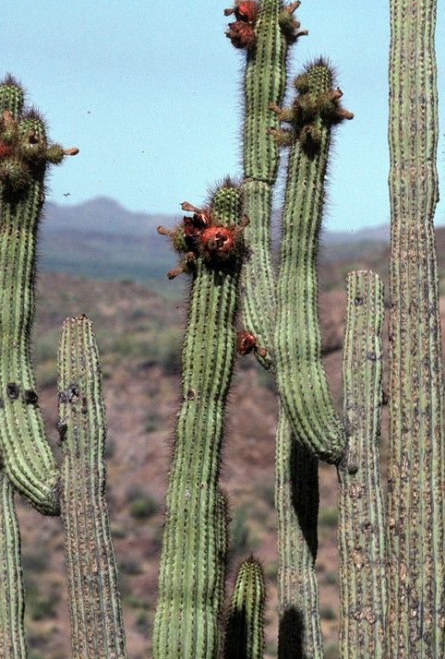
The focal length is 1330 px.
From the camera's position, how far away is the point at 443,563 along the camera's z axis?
18.4 feet

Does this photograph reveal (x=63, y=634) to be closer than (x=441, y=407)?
No

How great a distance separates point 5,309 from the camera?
556cm

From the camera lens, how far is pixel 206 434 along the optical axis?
4936 millimetres

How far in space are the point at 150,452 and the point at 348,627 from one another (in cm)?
2359

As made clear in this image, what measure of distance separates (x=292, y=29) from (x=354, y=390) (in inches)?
76.2

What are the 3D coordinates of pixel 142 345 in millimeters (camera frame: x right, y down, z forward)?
(-2365, 479, 39184)

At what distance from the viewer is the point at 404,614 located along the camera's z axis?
5540mm

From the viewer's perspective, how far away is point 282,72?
665 centimetres

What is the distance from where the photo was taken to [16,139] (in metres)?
5.53

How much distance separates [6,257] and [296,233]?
131 cm

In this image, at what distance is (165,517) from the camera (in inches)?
198

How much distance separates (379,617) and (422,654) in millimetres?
354

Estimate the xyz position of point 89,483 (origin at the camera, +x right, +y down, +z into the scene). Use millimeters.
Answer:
(-528, 609, 5228)

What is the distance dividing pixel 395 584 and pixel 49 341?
39.2 metres

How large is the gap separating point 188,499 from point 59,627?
62.7 ft

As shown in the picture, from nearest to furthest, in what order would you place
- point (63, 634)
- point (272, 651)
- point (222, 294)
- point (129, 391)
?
point (222, 294) < point (272, 651) < point (63, 634) < point (129, 391)

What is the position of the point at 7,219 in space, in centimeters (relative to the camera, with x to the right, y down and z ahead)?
(-91, -47, 559)

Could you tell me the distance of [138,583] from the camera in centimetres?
2518

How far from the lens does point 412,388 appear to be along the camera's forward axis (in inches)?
225

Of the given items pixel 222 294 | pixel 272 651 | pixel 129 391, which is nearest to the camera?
pixel 222 294

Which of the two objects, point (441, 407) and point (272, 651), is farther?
point (272, 651)

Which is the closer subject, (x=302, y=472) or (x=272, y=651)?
(x=302, y=472)
